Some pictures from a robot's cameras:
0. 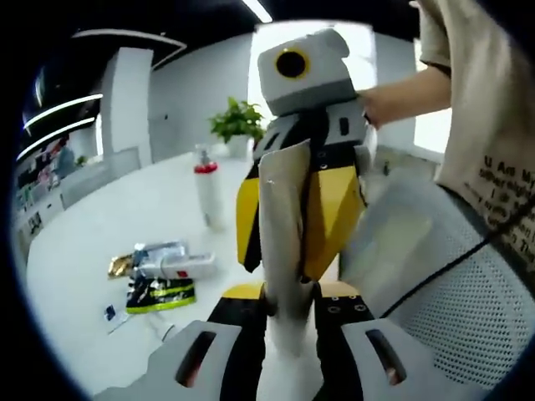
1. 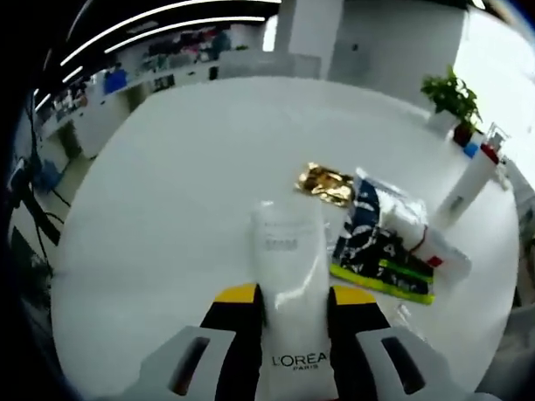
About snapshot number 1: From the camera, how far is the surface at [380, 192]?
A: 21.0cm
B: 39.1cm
A
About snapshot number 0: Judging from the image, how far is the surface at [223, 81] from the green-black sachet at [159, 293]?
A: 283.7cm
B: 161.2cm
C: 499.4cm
A
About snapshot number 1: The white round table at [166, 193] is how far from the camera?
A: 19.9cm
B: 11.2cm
A
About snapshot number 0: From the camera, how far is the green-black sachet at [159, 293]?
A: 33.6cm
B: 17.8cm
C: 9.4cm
B
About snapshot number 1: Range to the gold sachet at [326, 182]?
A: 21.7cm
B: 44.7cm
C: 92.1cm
A
